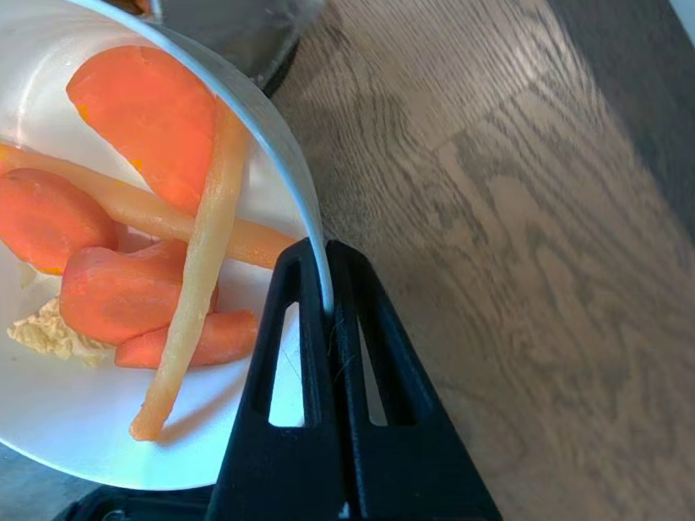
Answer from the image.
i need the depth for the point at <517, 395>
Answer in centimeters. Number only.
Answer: 66.8
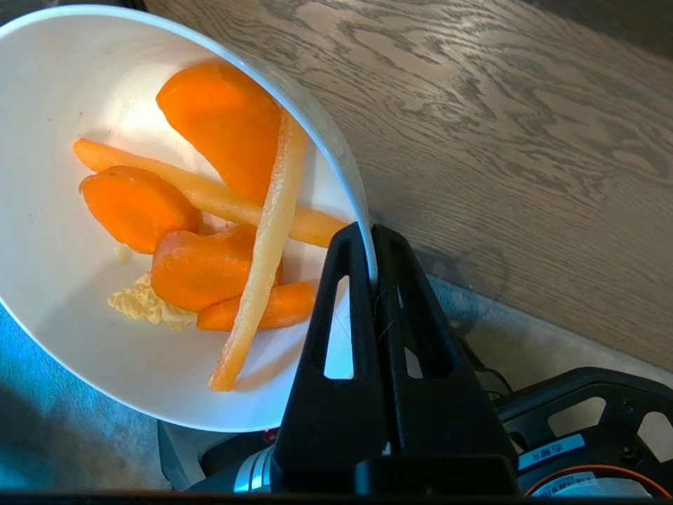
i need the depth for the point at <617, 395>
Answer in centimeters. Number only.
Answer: 29.5
